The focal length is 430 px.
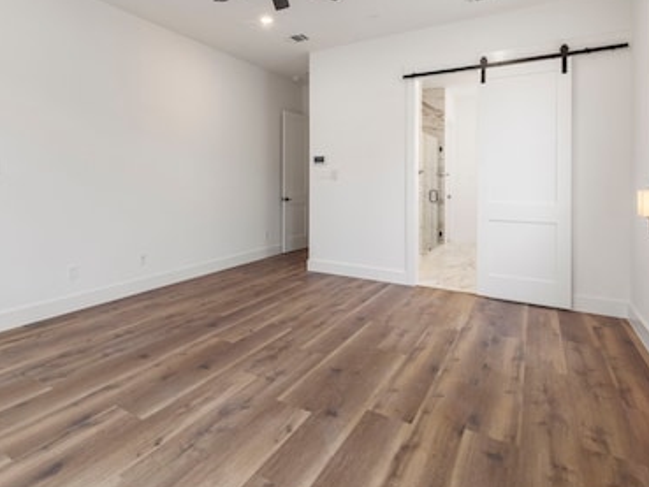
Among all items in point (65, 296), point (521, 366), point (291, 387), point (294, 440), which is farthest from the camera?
point (65, 296)

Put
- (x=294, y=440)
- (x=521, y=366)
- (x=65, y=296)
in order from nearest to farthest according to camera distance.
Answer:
(x=294, y=440) → (x=521, y=366) → (x=65, y=296)

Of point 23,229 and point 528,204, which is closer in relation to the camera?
point 23,229

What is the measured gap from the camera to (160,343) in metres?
3.12

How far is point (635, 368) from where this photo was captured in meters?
3.17

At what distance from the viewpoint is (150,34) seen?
4268 mm

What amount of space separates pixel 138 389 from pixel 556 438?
2.18 m

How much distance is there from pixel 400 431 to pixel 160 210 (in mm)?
3581

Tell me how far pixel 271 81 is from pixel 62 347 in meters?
4.97

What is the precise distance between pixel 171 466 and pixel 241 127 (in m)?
4.92

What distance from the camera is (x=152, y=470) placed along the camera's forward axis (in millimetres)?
1779

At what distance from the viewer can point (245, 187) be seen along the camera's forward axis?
609 centimetres

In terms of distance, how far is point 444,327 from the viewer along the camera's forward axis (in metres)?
3.82

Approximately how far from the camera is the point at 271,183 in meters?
6.65

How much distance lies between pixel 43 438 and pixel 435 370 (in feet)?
7.51

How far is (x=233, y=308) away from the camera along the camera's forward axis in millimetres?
4046

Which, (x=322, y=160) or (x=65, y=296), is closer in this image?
(x=65, y=296)

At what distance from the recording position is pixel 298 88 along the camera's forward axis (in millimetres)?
7242

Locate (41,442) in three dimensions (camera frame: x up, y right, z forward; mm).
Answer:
(-925, -1337, 1890)

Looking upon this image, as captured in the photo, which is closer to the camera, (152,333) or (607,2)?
(152,333)

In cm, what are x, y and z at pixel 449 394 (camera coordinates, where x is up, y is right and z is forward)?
(-85, 68, 266)

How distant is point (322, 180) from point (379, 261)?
1286 millimetres

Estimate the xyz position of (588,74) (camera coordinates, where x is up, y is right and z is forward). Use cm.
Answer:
(160, 239, 424)
